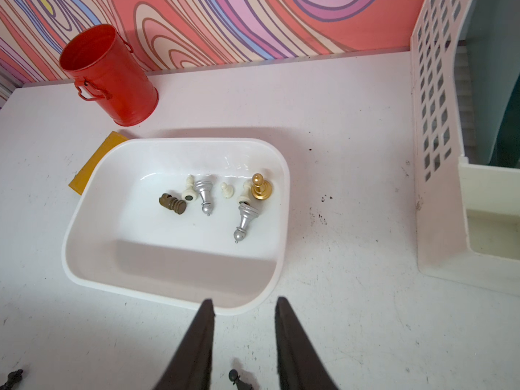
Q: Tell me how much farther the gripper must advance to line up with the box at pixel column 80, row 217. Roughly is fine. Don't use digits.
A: eighteen centimetres
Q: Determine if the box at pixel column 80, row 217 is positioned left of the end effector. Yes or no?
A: yes
